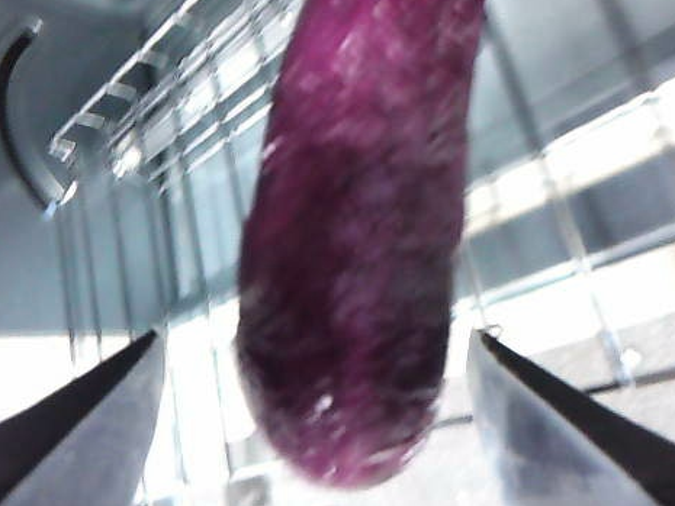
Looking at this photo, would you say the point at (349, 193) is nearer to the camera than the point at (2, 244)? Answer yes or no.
yes

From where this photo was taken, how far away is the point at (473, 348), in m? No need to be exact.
0.12

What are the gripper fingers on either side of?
The gripper fingers are on either side of the lower end of the eggplant.

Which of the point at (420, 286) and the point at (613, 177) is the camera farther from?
point at (613, 177)

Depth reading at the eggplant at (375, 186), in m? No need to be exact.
0.11

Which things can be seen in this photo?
A purple eggplant, metal wire racks and two gripper fingers are in view.

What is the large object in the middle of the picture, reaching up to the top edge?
It is a long purple eggplant.

